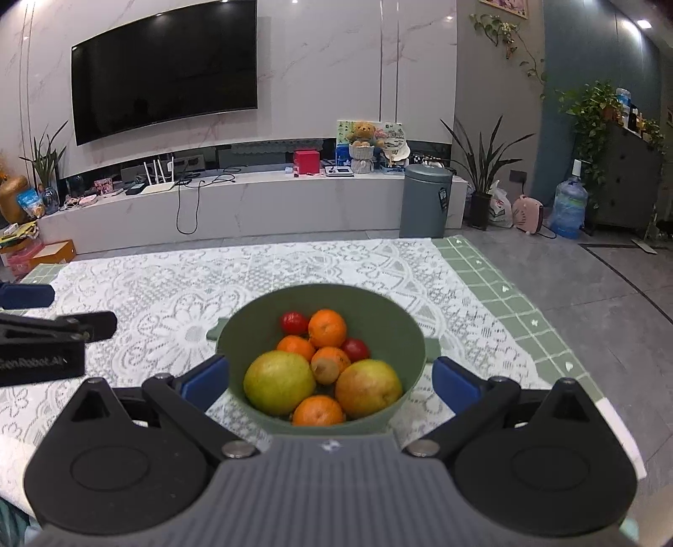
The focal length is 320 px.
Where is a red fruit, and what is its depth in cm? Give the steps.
Location: (293, 323)
Opposite edges: (280, 323), (308, 323)
Span in pixels = 308 - 280 = 28 px
Real span ≈ 3.1 cm
Distance from the camera = focal length * real span / span in pixels = 320 * 3.1 / 28 = 35.4 cm
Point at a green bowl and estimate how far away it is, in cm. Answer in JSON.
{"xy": [374, 319], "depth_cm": 35.3}
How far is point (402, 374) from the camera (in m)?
0.296
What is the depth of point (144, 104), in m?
1.330
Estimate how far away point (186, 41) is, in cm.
118.2
